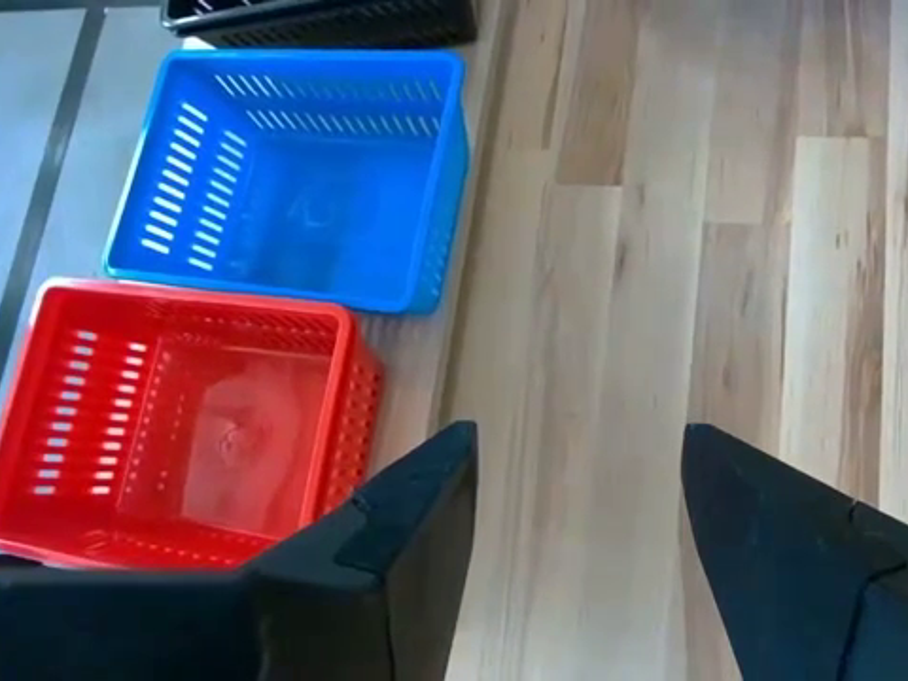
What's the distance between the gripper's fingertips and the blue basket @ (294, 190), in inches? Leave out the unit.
11.3
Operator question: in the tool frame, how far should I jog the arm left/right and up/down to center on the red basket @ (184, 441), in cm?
left 19.0 / down 9.6
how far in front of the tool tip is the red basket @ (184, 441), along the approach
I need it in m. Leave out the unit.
0.178
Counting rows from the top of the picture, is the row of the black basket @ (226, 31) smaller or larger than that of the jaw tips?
smaller
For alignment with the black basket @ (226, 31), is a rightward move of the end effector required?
no
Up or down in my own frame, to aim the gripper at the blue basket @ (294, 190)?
up
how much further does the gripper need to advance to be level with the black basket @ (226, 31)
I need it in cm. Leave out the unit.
27.4
